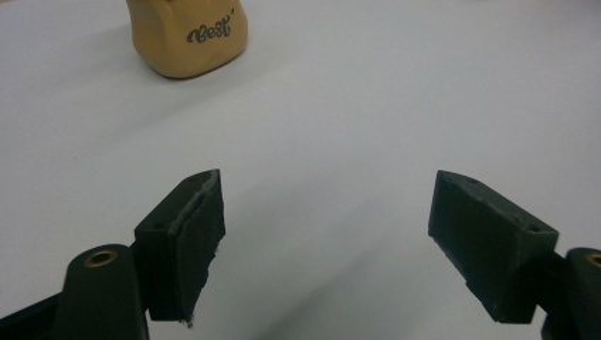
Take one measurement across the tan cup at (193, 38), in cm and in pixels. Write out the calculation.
Real size ≈ 8.0 cm
Opposite edges: (133, 38), (247, 38)
Apparent size = 247 − 133 = 114 px
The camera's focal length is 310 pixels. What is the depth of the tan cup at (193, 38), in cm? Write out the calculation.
Distance = focal length × real size ÷ apparent size = 310 × 8.0 ÷ 114 = 21.8 cm
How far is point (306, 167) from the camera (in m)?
0.190
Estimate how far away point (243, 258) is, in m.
0.157
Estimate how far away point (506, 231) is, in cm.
7.1
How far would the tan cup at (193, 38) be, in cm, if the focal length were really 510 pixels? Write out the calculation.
Distance = focal length × real size ÷ apparent size = 510 × 8.0 ÷ 114 = 35.8 cm
